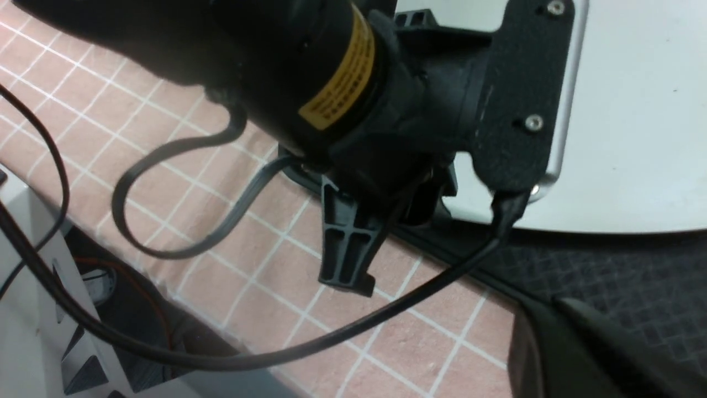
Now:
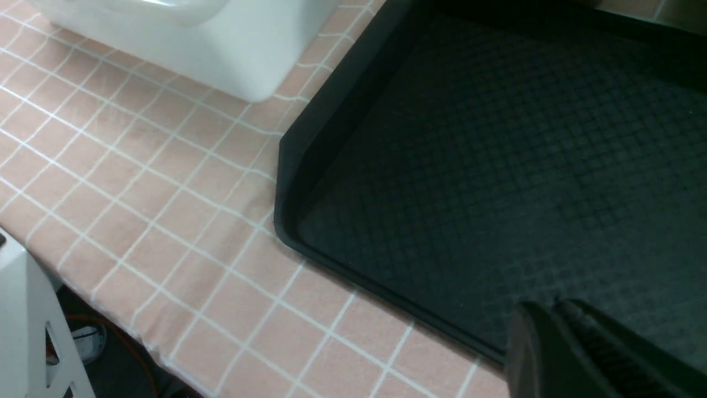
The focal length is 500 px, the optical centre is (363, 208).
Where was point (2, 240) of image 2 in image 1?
[3, 176]
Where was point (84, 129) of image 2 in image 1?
[80, 62]
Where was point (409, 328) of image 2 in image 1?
[416, 262]
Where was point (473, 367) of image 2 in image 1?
[481, 300]
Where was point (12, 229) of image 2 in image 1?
[13, 166]
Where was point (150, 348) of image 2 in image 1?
[157, 282]
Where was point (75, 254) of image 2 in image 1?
[77, 190]
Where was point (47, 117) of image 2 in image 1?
[42, 50]
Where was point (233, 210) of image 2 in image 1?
[237, 144]
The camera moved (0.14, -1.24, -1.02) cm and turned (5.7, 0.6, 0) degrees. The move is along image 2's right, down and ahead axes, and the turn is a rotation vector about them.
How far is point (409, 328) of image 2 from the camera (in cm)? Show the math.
In image 1: (416, 262)
Lens distortion: small
With the camera's turn undone = (416, 262) rotated by (-5.7, -0.6, 0) degrees = (412, 313)
Parallax in y = 313 - 328 = -15 px
Pixels from centre = 313 - 208 = 105 px
Depth = (focal length × move down - pixels from centre × move ahead) / parallax = (500 × (-1.24) - 105 × (-1.02)) / (-15) = (-620 - (-107.1)) / (-15) = -512.9 / (-15) = 34.2 cm
